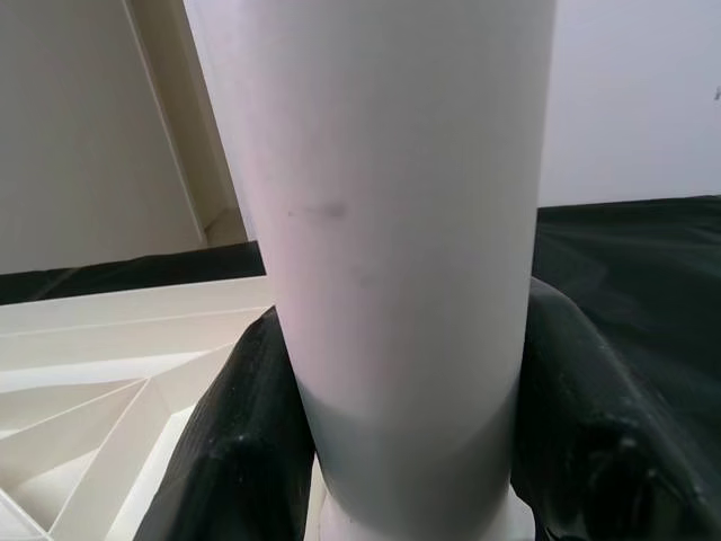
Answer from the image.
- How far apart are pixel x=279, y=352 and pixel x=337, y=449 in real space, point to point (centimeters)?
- 1.6 centimeters
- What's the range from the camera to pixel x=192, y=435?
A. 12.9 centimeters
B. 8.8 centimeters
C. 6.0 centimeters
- C. 6.0 centimeters
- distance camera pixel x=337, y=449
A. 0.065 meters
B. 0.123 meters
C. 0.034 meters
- A. 0.065 meters
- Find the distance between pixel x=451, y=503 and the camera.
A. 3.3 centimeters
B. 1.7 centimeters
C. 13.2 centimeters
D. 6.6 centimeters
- D. 6.6 centimeters
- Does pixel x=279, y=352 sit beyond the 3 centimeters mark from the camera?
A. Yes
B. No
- A. Yes
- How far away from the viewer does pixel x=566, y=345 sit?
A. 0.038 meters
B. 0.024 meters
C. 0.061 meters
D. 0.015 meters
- C. 0.061 meters
